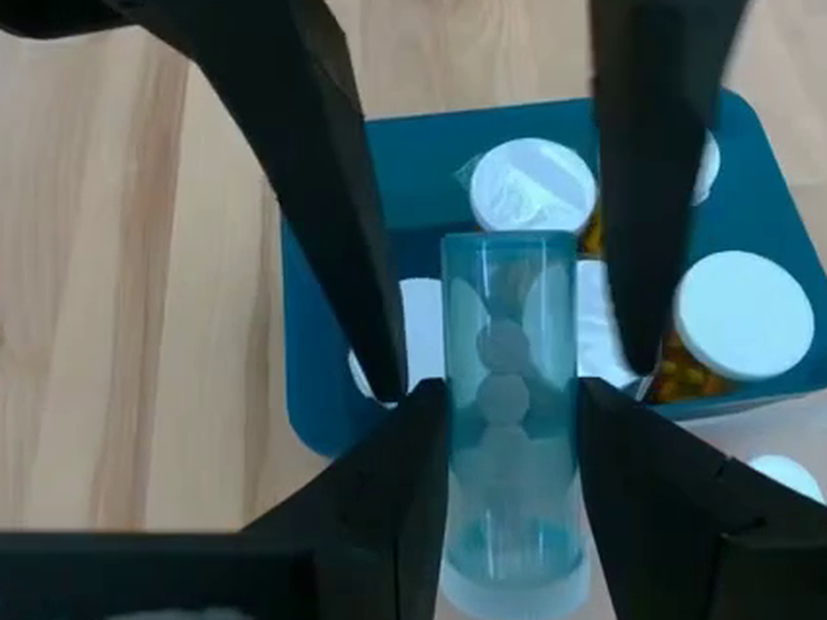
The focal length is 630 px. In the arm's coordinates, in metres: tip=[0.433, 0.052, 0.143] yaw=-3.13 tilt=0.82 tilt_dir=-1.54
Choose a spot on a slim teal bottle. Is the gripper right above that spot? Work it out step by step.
Slim teal bottle: pixel (505, 426)
Spot straight below the gripper: (508, 400)
Gap right in the picture ≈ -0.001 m
Gap up in the picture ≈ -0.007 m
Picture right, in the arm's axes = (cos(yaw), sin(yaw)) = (cos(-3.13), sin(-3.13)) = (-1.000, -0.012)
Picture up, in the arm's axes = (-sin(yaw), cos(yaw)) = (0.012, -1.000)
Move = gap right × picture right + gap up × picture up = -0.001 × (-1.000, -0.012) + (-0.007) × (0.012, -1.000) = (0.001, 0.007) m
New position = tip + move = (0.433, 0.052) + (0.001, 0.007) = (0.434, 0.059) m
Distance to move = √(0.001² + 0.007²) = 0.007 m
Lined up (within 0.02 m)? 0.007 < 0.02, so yes
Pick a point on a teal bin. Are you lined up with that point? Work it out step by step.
Teal bin: pixel (325, 379)
Spot straight below the gripper: (508, 400)
Gap right in the picture ≈ -0.053 m
Gap up in the picture ≈ 0.034 m
Picture right, in the arm's axes = (cos(yaw), sin(yaw)) = (cos(-3.13), sin(-3.13)) = (-1.000, -0.012)
Picture up, in the arm's axes = (-sin(yaw), cos(yaw)) = (0.012, -1.000)
Move = gap right × picture right + gap up × picture up = -0.053 × (-1.000, -0.012) + 0.034 × (0.012, -1.000) = (0.053, -0.033) m
New position = tip + move = (0.433, 0.052) + (0.053, -0.033) = (0.486, 0.019) m
Distance to move = √(0.053² + (-0.033)²) = 0.062 m
Lined up (within 0.02 m)? 0.062 ≥ 0.02, so no
